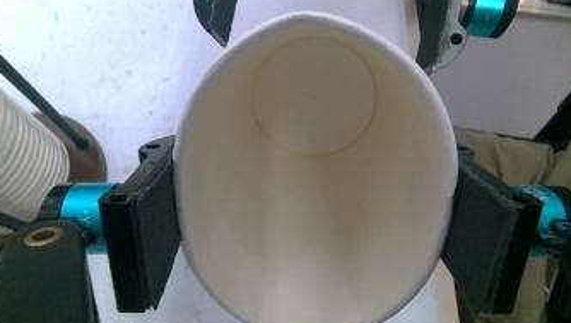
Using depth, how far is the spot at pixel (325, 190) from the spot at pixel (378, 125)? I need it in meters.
Looks like 0.027 m.
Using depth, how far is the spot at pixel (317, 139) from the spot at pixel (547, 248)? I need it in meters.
Looks like 0.081 m.
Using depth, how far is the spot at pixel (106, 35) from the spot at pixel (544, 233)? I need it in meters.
Looks like 0.330 m.
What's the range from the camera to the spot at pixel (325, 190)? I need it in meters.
The camera is 0.126 m from the spot at pixel (325, 190).
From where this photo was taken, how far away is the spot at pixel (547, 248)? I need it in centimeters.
Looks like 7.2 cm.
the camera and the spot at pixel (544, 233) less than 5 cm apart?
No
